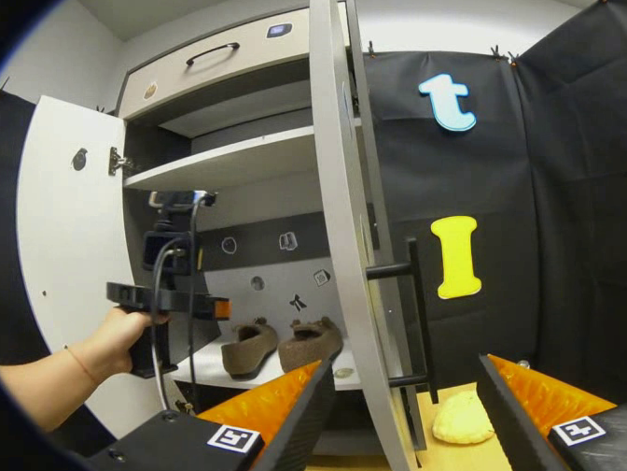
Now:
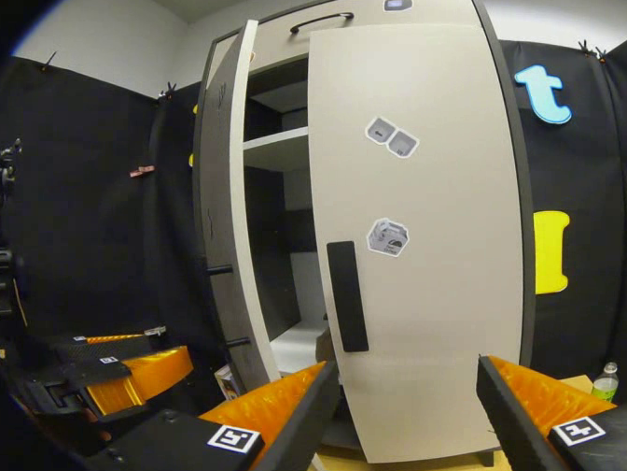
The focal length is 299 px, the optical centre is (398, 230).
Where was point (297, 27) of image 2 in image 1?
[192, 59]
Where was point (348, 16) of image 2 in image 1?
[234, 46]
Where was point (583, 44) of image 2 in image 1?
[495, 49]
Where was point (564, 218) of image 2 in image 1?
[472, 222]
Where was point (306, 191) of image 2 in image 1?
[213, 210]
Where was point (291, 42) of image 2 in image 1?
[187, 74]
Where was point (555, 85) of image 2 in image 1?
[460, 92]
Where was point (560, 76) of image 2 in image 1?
[467, 83]
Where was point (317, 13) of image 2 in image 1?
[210, 44]
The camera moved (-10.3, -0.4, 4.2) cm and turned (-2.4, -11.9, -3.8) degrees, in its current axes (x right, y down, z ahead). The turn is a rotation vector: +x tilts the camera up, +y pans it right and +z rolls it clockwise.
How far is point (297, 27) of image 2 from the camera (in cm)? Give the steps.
In image 1: (192, 59)
Lens distortion: too large to triangulate
Depth by eye ≈ 37.7 cm
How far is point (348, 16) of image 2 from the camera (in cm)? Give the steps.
In image 1: (234, 46)
Lens distortion: too large to triangulate
Depth by eye ≈ 36.6 cm
